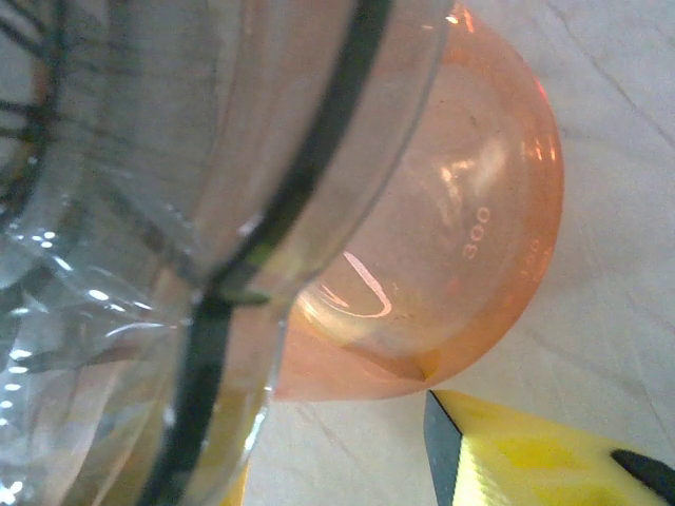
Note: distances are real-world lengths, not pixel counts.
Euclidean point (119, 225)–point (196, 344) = 8 cm
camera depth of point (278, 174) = 14 cm
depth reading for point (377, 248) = 12 cm
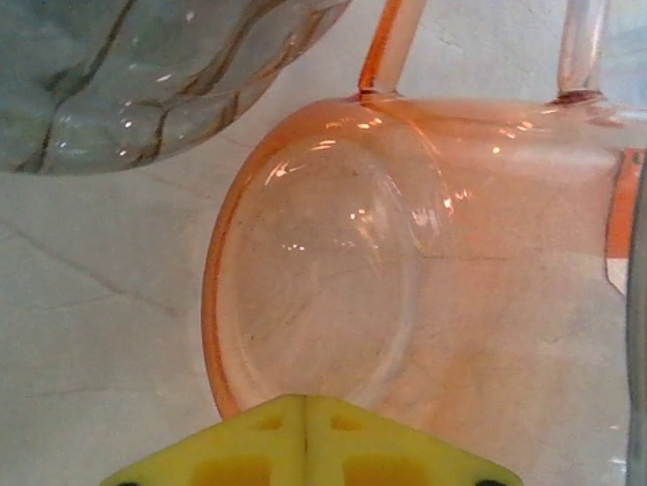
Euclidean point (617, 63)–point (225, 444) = 38 cm
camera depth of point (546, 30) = 27 cm
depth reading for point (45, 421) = 10 cm
